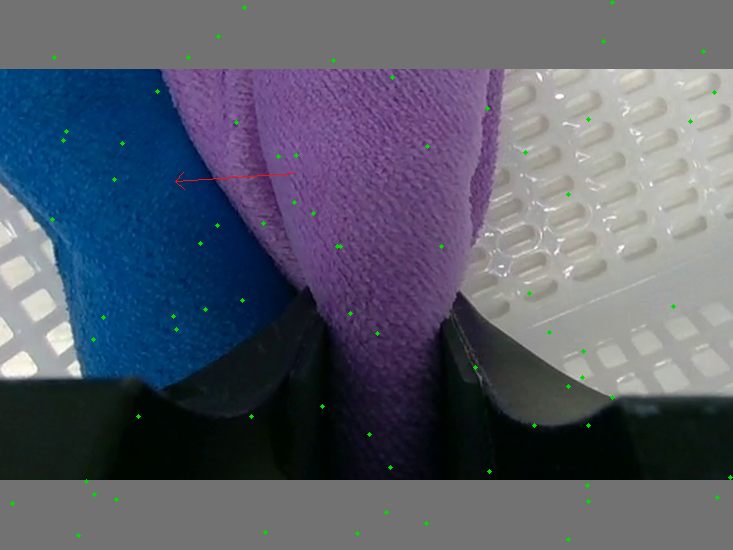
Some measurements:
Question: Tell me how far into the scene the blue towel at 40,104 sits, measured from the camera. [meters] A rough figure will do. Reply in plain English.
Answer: The blue towel at 40,104 appears at a camera distance of 0.12 meters.

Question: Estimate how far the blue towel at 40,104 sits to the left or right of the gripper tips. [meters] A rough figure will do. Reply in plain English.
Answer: The side offset from the fingertips to the blue towel at 40,104 works out to 0.07 meters to the left.

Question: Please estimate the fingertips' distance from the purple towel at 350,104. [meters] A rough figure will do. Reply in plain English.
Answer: Measured from the fingertips, the purple towel at 350,104 is 0.06 meters away.

